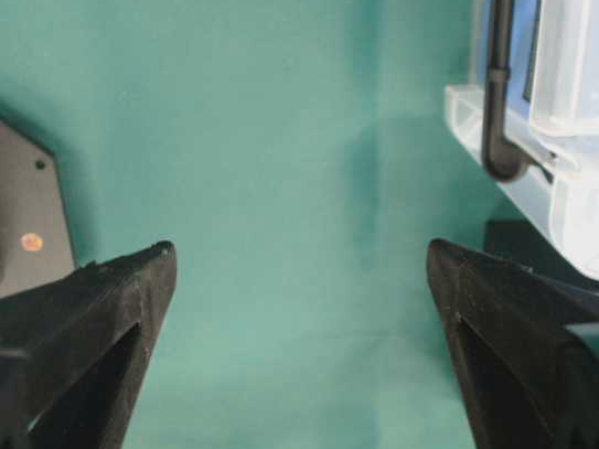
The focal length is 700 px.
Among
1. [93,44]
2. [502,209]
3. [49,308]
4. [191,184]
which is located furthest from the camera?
[502,209]

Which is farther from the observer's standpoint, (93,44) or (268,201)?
(268,201)

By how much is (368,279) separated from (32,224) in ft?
0.659

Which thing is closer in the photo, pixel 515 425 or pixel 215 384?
pixel 515 425

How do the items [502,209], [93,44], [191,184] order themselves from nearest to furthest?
[93,44] → [191,184] → [502,209]

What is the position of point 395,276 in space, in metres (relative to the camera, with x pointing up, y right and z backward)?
(-0.032, 0.060, -0.440)

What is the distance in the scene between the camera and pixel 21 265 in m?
0.394

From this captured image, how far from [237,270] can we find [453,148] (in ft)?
0.481

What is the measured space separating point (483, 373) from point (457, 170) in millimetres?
291

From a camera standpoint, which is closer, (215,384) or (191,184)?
(191,184)

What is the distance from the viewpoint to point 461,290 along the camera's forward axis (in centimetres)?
13.1

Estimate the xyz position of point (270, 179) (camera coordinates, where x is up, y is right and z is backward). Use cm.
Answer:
(2.6, -1.6, -40.1)

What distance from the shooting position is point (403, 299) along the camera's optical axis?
449mm

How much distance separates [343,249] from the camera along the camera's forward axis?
1.401 ft

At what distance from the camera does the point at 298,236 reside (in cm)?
41.9

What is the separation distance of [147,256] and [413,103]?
27.4 cm

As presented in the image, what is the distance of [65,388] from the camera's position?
0.342ft

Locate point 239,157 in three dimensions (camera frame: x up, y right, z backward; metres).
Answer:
(0.038, -0.033, -0.393)

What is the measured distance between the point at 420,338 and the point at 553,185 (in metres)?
0.208

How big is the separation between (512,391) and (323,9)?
0.274 metres

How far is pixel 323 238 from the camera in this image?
0.422 m

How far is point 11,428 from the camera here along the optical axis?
0.293 feet

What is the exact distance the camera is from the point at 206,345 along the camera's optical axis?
44.5cm
